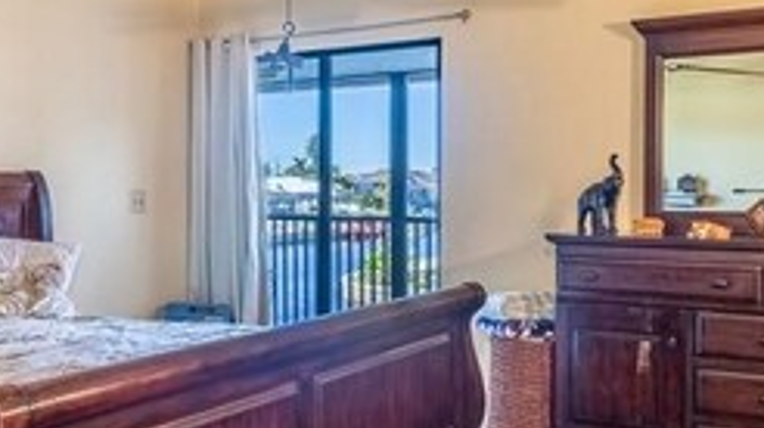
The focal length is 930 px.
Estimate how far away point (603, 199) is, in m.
4.207
